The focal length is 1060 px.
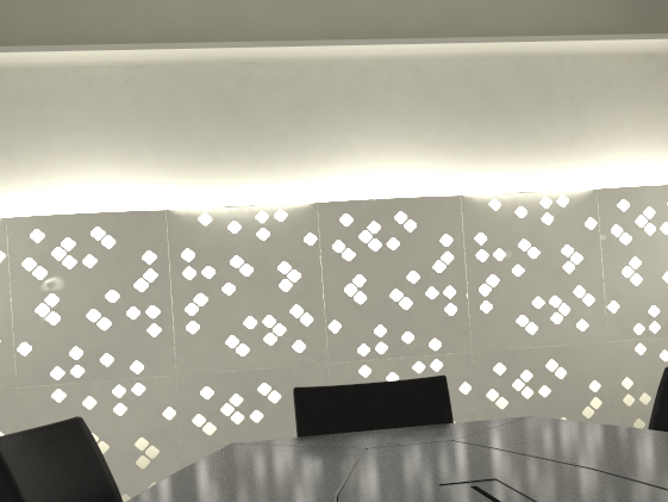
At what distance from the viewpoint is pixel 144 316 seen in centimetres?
422

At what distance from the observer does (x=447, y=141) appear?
4528 millimetres

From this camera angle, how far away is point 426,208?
4.34 m

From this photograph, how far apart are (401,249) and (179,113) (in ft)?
3.50

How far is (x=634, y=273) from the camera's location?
442 cm

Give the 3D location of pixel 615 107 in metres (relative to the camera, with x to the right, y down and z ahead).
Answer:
(1.24, -0.63, 4.61)

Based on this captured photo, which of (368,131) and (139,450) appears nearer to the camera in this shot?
(139,450)

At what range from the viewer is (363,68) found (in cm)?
451

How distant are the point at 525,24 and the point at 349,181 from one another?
3.44 feet

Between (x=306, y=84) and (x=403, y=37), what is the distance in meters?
0.46

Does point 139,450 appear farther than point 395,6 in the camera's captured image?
No

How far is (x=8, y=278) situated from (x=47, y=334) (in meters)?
0.26

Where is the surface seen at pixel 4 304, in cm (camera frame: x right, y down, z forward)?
(-125, 21, 417)

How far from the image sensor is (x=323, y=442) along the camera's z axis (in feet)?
7.60

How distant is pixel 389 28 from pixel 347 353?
1400 millimetres

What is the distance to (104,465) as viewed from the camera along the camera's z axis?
2290mm

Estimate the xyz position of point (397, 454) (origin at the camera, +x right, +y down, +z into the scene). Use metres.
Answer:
(0.12, 0.39, 2.01)

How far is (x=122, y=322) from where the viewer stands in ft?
13.8

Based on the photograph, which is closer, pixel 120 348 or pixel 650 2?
pixel 120 348

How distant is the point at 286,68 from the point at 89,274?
1.17m

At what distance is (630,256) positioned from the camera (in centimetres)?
442
